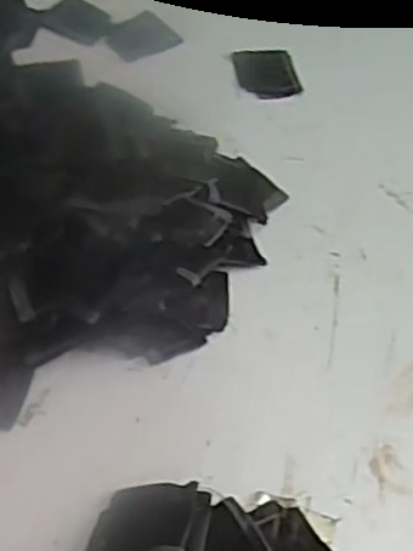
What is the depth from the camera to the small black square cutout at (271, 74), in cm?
60.8
